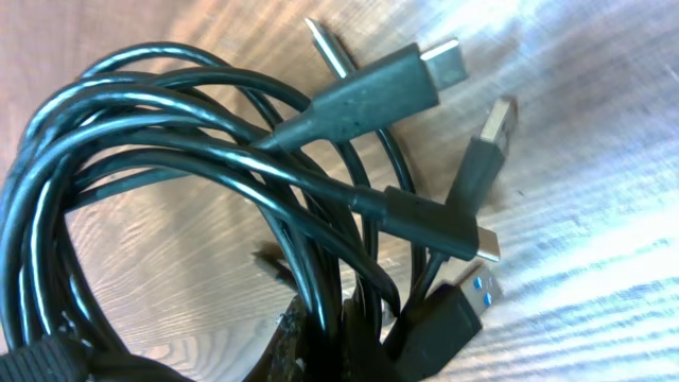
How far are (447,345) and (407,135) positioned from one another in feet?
0.234

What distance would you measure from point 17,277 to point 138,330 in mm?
332

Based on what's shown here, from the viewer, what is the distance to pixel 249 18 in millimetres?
145

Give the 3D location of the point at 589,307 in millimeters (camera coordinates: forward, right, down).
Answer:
(116, 86, 40)

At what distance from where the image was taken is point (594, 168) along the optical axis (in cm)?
10.1

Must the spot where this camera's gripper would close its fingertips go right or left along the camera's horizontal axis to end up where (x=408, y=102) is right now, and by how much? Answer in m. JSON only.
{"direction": "right", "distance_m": 0.017}

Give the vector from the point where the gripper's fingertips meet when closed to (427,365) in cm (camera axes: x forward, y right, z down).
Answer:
(0.4, 2.6, 1.6)

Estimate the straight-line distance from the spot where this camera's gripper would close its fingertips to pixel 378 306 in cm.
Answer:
1.3

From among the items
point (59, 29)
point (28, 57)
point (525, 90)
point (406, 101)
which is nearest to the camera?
point (406, 101)

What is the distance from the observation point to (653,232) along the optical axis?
9.9 cm

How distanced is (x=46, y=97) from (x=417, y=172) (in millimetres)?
313

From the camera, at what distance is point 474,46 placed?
0.105 m

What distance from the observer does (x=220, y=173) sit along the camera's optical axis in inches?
3.30

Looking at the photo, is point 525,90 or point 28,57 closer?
point 525,90

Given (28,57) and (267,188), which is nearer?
(267,188)

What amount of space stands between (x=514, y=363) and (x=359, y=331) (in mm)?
105

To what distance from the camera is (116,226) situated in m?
0.298

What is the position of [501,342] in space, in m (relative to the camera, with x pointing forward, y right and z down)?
(0.139, 0.067, 0.062)

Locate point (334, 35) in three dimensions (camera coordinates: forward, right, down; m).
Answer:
(0.128, -0.001, -0.057)

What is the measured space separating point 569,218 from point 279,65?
4.80 inches

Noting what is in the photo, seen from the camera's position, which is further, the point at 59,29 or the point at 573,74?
the point at 59,29

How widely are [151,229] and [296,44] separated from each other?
20.0 centimetres

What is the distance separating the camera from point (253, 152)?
83 mm

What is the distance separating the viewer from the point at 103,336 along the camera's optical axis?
0.323ft

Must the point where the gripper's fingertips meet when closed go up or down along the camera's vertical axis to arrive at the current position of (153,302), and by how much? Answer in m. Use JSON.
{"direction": "down", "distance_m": 0.070}

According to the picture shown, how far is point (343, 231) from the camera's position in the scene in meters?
0.095

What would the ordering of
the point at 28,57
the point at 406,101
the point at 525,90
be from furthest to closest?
1. the point at 28,57
2. the point at 525,90
3. the point at 406,101
